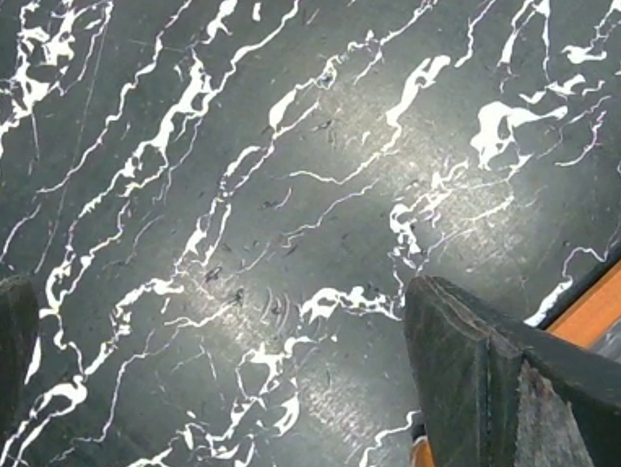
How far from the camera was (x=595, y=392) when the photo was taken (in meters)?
0.080

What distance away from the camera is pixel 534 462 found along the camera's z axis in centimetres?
8.9

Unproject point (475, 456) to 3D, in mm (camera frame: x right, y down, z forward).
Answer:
(27, 37, 110)

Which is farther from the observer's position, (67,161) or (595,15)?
(67,161)

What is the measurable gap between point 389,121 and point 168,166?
0.145m

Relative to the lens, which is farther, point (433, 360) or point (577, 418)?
point (433, 360)

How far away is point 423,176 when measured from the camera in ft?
1.299

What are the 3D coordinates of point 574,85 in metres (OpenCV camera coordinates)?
(0.153, -0.086, 0.383)

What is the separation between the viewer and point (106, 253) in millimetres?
424

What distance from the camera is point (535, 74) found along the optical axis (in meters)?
0.385

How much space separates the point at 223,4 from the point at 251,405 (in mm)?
260

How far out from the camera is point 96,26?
41.6 centimetres

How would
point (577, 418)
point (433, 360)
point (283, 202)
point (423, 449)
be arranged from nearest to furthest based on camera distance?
1. point (577, 418)
2. point (433, 360)
3. point (423, 449)
4. point (283, 202)

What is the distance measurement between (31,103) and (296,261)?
21.3 cm

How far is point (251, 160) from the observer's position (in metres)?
0.408

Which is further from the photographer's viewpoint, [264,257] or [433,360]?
[264,257]

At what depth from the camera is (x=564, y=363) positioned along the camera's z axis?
0.307 feet

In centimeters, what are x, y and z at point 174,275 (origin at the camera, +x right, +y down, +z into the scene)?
(-9.0, 2.8, 41.9)

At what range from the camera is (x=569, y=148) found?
38.5 centimetres

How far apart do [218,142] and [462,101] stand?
153mm

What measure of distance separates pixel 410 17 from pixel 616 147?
0.142m

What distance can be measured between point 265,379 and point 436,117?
0.196m

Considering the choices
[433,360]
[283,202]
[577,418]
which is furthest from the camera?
[283,202]
